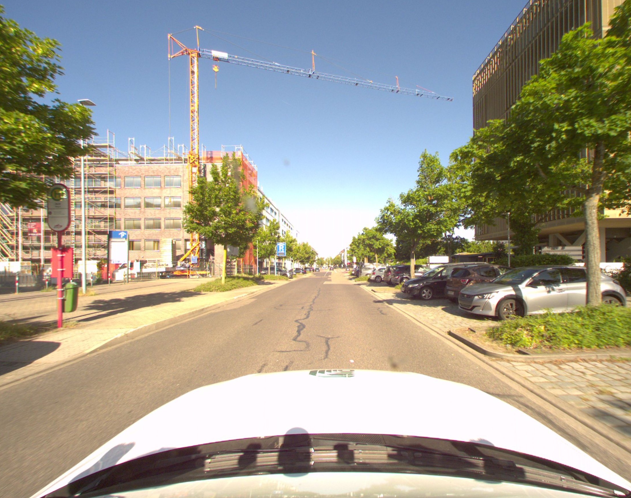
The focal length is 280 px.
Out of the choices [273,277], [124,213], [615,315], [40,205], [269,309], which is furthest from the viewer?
[124,213]

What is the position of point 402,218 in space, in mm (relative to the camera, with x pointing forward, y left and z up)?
(15155, -4797, 1633)

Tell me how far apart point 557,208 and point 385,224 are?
37.8 feet

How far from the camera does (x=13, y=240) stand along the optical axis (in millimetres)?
41939

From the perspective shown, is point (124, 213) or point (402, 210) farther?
point (124, 213)

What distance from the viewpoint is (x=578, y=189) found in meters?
5.50

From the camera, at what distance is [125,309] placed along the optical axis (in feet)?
31.7

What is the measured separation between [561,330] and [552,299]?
287 centimetres

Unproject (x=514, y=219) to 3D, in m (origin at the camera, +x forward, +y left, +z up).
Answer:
(18.71, -13.77, 2.03)

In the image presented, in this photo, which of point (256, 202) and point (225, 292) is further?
point (256, 202)

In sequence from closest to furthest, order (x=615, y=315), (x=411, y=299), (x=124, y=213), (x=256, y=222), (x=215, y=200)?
(x=615, y=315)
(x=411, y=299)
(x=215, y=200)
(x=256, y=222)
(x=124, y=213)

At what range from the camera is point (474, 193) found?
6826 millimetres

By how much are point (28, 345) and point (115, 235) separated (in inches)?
835

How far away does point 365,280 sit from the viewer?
28.0 m

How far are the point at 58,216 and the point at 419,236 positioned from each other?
51.8 ft

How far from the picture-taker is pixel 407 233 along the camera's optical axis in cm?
1727

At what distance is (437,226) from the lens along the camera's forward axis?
14779mm

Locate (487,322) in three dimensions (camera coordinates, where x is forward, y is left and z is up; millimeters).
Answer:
(6938, -4486, -1890)

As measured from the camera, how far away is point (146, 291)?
52.7ft

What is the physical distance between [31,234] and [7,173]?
164 feet

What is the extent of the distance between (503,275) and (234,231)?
1523 centimetres

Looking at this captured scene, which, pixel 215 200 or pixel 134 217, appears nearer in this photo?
pixel 215 200

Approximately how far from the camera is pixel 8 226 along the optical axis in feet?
136
